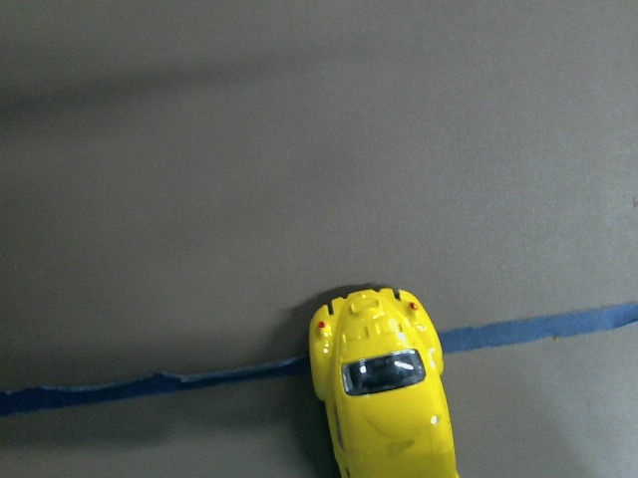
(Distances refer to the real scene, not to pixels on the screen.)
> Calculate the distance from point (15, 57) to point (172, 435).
They're about 0.151m apart.
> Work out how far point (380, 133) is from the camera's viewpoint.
Roughly 0.170m.
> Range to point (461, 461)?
0.190m from the camera.
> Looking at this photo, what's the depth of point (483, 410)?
Point (483, 410) sits about 0.187m away.
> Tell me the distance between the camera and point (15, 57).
0.160m from the camera.
